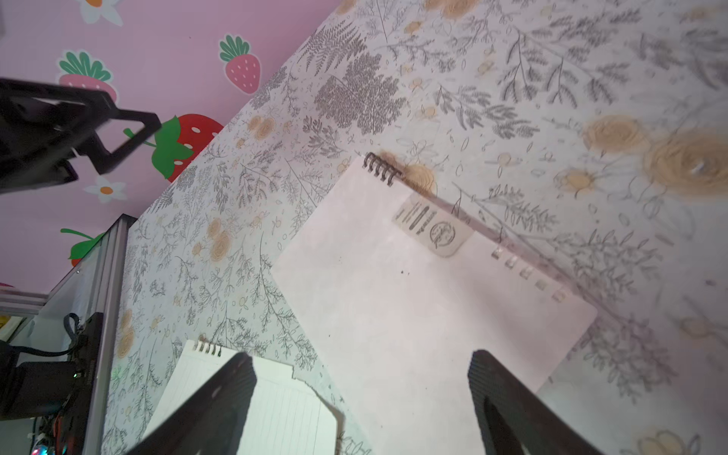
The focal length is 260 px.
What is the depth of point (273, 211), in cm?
31.7
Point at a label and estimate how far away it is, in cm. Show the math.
Position in the image: (421, 218)
Edge pixels: (401, 206), (460, 245)
Apparent size = √((460 - 401)² + (245 - 206)²) = 71 px
True size ≈ 6.0 cm
Distance = focal length × true size / apparent size = 260 × 6.0 / 71 = 22.0 cm
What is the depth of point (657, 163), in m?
0.16
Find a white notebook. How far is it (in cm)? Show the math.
Position in the image: (398, 310)
Edge pixels: (347, 404), (478, 233)
Apparent size = √((478 - 347)² + (404 - 233)²) = 215 px
True size ≈ 15.5 cm
Distance = focal length × true size / apparent size = 260 × 15.5 / 215 = 18.7 cm
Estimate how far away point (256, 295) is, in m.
0.28
